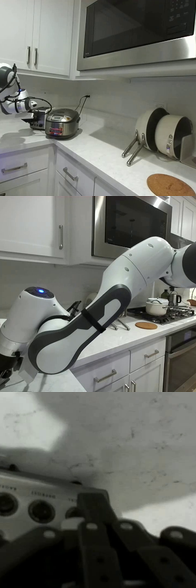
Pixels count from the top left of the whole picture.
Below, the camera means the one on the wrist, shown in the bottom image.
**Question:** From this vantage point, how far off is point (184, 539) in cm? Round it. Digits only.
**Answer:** 13

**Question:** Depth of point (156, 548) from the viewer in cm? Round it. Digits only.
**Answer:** 11

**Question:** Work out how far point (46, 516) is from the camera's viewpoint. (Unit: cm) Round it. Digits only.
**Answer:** 18

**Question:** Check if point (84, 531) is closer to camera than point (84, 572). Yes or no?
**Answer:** no

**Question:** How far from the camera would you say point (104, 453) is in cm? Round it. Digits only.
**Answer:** 20

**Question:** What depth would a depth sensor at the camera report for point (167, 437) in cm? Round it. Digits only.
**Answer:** 20

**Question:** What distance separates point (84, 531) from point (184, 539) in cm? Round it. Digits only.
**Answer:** 4

